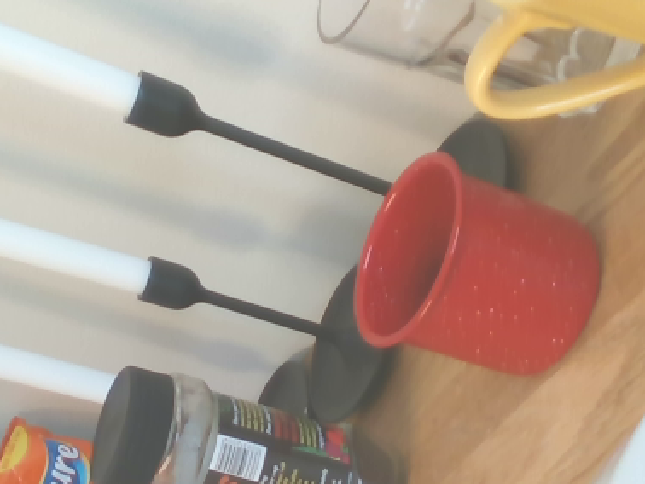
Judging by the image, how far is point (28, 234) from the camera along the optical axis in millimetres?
550

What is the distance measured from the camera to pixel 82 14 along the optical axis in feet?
1.760

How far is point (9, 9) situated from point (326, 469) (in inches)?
11.23

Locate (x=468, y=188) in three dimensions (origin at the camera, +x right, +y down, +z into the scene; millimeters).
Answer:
(57, -21, 411)

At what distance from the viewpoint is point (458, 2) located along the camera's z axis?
42.6cm

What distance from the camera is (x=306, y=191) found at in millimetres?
615

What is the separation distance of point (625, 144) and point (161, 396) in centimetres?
23.3

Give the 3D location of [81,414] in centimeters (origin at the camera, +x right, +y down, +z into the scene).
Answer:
(-17.5, 12.6, 73.8)

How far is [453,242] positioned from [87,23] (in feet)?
0.817

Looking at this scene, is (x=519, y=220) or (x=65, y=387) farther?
(x=65, y=387)

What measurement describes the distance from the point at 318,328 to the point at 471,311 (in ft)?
0.696

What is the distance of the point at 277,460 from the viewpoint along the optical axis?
493 mm

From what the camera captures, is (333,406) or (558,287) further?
(333,406)

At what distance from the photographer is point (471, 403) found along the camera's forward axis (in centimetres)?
48.5

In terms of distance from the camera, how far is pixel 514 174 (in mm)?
516

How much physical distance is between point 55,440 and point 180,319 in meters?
0.133

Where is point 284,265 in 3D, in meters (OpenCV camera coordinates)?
(-0.024, 0.015, 0.653)

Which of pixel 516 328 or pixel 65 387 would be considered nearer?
pixel 516 328

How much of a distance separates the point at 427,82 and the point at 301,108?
0.070 m

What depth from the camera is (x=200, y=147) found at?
587mm

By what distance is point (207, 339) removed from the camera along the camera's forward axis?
70.1cm
